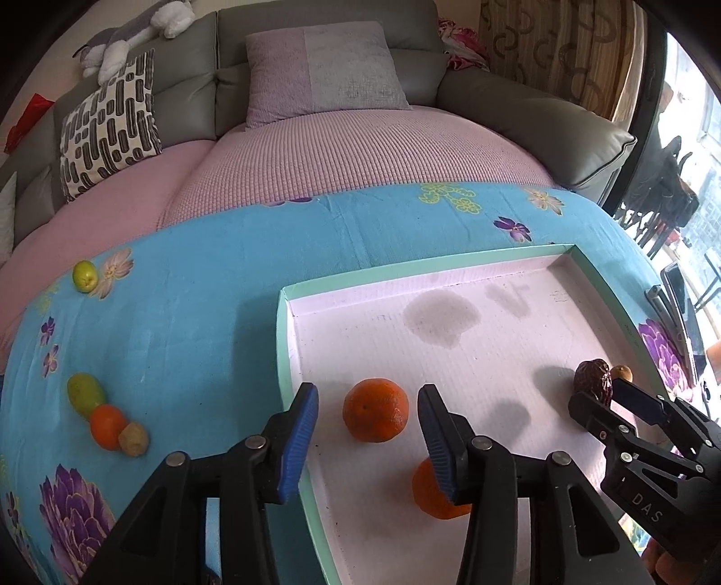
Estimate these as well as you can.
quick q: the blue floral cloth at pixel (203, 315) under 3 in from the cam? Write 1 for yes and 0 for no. 0
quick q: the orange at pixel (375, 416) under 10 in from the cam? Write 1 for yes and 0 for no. 1
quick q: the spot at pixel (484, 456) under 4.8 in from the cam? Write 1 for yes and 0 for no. 1
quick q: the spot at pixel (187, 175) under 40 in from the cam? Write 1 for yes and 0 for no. 1
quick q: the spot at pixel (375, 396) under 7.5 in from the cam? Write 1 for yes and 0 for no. 1
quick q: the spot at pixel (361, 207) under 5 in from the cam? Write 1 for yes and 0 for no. 0
